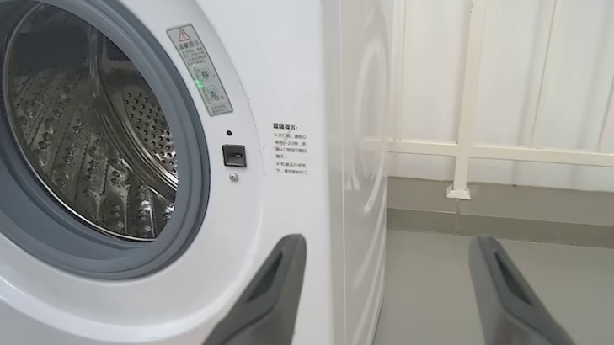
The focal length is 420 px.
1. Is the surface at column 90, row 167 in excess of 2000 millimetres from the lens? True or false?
false
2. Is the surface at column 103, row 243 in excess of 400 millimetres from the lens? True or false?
true
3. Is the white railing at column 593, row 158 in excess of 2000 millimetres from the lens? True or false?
false
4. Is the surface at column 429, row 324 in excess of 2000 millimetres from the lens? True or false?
false
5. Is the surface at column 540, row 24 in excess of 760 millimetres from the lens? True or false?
true
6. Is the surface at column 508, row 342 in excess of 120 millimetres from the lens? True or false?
false
